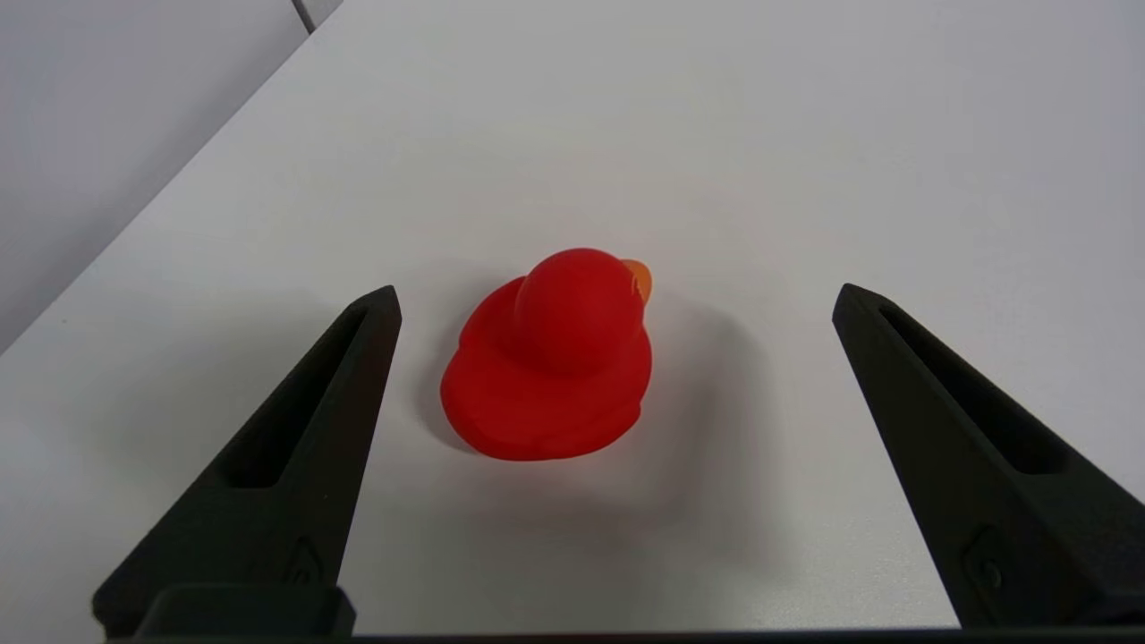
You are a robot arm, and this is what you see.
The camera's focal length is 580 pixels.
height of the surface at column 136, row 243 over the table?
0.000m

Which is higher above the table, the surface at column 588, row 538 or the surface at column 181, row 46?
the surface at column 181, row 46

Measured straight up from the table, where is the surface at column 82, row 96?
0.030m

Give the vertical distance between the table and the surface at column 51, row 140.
0.027m

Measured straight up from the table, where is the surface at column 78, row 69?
0.035m

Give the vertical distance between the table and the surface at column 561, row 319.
0.039m

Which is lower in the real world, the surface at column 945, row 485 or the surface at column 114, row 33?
the surface at column 114, row 33

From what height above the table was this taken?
0.143m

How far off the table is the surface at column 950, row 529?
0.055m

